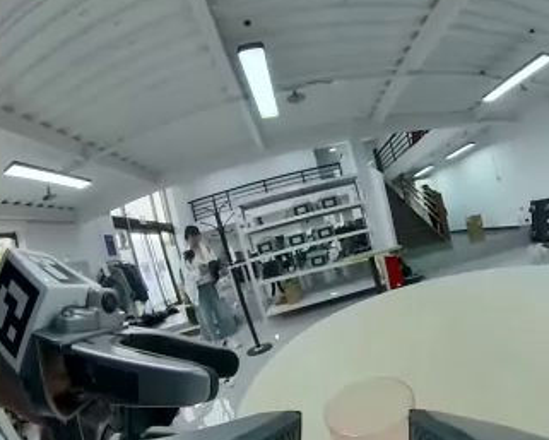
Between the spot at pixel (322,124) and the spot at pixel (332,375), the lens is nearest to the spot at pixel (332,375).
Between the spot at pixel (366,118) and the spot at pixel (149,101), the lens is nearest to the spot at pixel (149,101).
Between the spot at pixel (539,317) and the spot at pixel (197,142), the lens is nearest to the spot at pixel (539,317).
